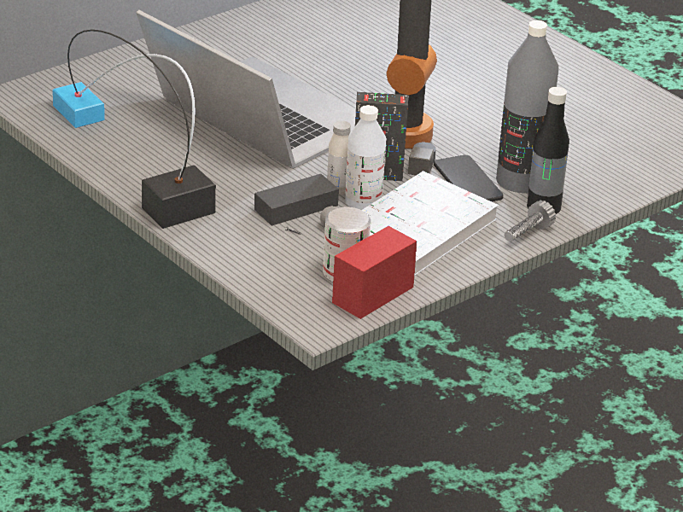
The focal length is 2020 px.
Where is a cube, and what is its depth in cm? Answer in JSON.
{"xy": [420, 160], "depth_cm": 358.0}
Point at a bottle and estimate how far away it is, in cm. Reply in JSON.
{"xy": [525, 107], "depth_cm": 347.1}
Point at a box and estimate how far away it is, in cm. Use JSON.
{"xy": [374, 271], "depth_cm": 319.7}
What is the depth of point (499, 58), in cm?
398.2
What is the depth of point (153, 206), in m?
3.422
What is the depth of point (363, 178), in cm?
345.9
